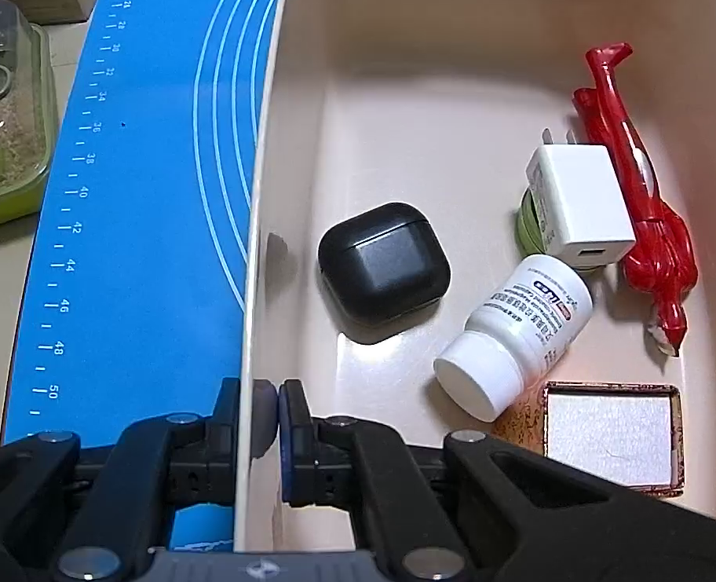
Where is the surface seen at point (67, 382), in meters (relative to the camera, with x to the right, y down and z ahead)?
(-0.119, 0.040, 0.221)

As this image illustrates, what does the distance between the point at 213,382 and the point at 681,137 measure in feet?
0.852

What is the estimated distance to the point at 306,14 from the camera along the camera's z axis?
19.0 cm

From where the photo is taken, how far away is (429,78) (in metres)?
0.295

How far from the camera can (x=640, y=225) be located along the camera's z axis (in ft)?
0.795

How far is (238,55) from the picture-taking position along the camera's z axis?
29.6 cm

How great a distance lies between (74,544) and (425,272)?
0.183 metres

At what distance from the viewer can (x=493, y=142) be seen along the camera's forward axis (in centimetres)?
28.5

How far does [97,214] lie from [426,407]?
171mm

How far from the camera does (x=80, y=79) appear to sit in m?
0.282

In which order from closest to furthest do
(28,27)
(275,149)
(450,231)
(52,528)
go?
1. (52,528)
2. (275,149)
3. (450,231)
4. (28,27)

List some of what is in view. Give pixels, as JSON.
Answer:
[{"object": "beige bin", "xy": [275, 71]}]

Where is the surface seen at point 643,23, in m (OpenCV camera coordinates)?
(0.155, -0.134, 0.259)

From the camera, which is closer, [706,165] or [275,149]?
[275,149]

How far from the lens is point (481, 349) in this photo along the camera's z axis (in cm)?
21.2

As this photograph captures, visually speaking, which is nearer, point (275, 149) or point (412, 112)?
point (275, 149)

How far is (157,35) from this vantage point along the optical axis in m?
0.299

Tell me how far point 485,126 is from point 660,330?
0.133m
